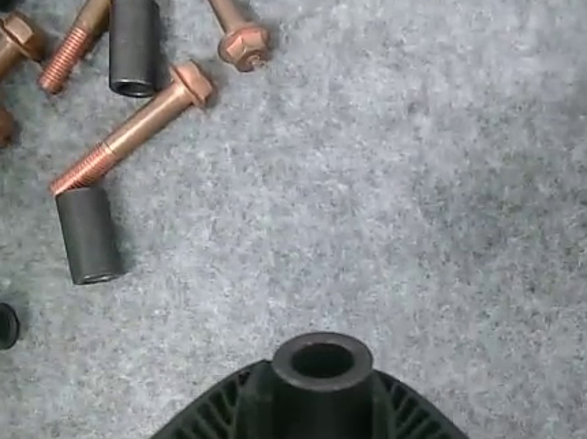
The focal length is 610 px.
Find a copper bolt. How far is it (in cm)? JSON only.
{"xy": [189, 92], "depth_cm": 23.0}
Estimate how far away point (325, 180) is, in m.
0.238
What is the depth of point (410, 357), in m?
0.234
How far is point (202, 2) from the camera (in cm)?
24.4
